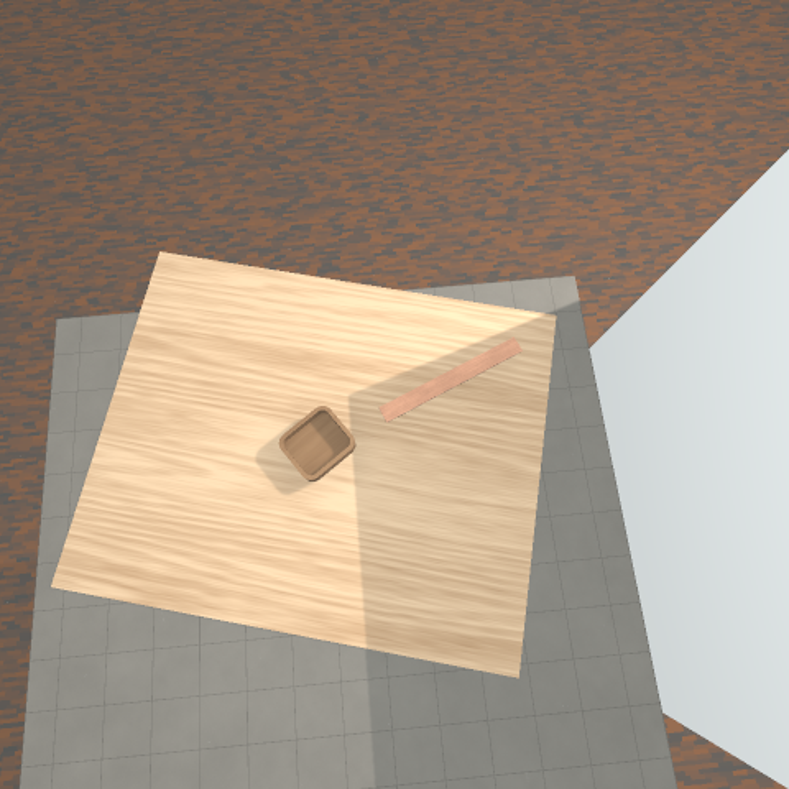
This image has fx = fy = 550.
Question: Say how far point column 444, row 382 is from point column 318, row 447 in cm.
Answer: 18.2 centimeters

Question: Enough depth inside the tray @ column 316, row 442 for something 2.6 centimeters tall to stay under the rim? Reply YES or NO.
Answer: NO

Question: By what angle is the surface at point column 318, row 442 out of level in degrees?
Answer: 0 degrees

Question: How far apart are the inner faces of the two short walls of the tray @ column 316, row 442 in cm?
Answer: 6.7 centimeters

